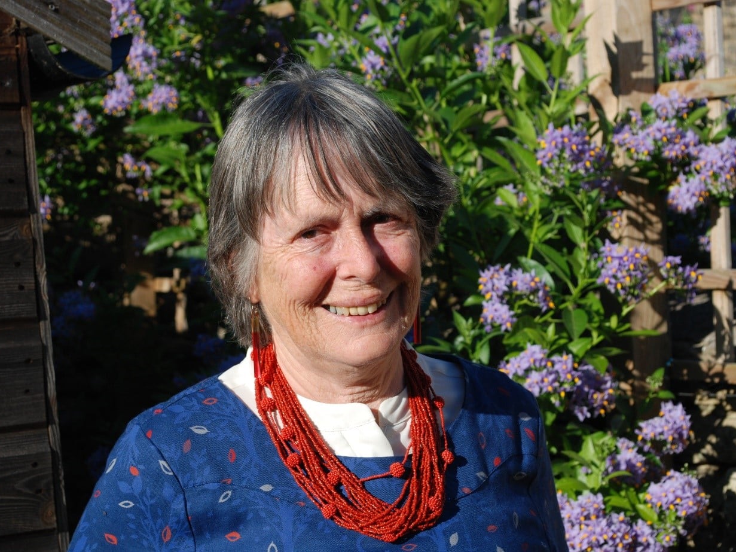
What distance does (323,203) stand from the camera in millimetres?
1416

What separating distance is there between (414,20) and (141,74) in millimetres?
1109

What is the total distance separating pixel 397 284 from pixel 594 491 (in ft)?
5.01

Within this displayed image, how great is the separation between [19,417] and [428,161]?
1.40 meters

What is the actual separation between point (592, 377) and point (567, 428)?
0.78 ft

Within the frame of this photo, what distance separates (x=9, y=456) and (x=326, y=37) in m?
2.00

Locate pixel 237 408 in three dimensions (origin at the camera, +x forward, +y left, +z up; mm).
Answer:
(1516, 229, -232)

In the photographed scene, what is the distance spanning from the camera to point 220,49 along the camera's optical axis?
3.57 meters

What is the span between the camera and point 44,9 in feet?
7.49

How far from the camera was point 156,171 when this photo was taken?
12.1ft

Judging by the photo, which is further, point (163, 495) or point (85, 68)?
point (85, 68)

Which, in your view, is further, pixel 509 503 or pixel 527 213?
pixel 527 213

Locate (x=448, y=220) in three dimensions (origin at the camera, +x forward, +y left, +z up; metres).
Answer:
(3.09, -0.29, 0.20)

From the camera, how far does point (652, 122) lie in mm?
3015

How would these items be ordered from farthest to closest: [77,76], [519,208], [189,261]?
[189,261] > [519,208] > [77,76]

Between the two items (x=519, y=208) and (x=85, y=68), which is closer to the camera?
(x=85, y=68)

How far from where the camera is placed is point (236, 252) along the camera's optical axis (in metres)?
1.57

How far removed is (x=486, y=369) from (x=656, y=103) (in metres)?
1.60

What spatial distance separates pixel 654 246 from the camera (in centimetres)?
313

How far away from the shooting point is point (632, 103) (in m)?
3.14

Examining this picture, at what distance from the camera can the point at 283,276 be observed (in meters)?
1.46

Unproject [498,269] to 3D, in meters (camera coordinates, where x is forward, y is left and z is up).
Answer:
(2.78, -0.42, 0.02)

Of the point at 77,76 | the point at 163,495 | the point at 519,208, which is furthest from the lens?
the point at 519,208
